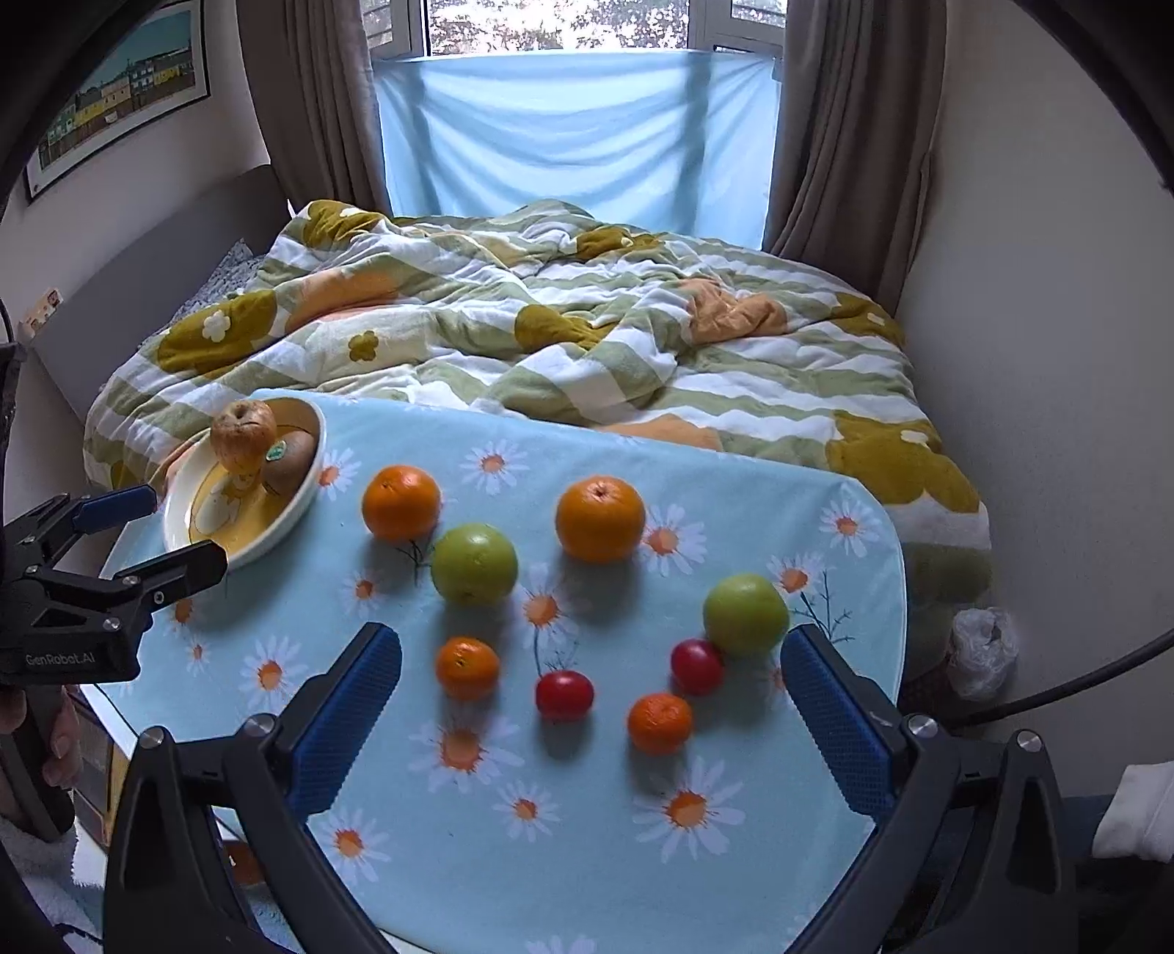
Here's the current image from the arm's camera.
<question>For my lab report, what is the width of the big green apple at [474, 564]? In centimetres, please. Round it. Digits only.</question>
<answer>5</answer>
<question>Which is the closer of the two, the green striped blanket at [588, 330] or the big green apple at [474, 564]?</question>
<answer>big green apple</answer>
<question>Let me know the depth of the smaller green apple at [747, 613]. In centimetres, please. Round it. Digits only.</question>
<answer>23</answer>
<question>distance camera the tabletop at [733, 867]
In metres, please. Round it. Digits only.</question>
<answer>0.18</answer>
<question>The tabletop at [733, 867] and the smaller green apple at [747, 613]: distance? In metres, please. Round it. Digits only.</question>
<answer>0.15</answer>
